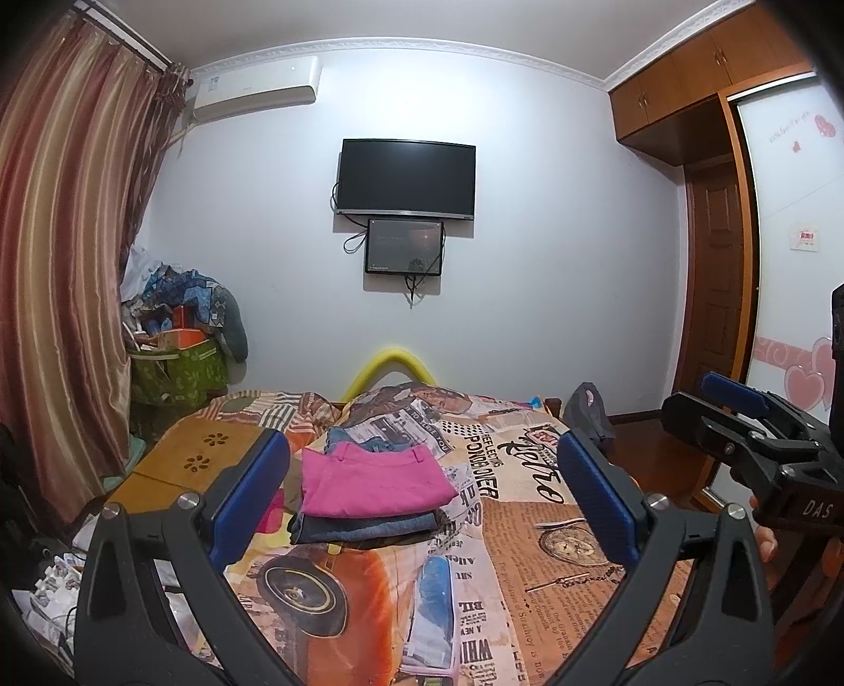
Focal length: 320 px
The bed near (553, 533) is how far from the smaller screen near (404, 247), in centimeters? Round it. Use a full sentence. The distance separating the smaller screen near (404, 247) and the bed near (553, 533) is roughly 145 cm.
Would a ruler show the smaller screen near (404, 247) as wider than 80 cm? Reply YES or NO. NO.
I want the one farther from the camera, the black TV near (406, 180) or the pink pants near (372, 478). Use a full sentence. Between the black TV near (406, 180) and the pink pants near (372, 478), the object deeper in the scene is the black TV.
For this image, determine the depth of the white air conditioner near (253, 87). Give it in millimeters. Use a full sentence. From the lens, the white air conditioner near (253, 87) is about 1270 mm away.
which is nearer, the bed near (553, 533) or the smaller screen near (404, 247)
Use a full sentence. Comparing the bed near (553, 533) and the smaller screen near (404, 247), the smaller distance from the camera belongs to the bed.
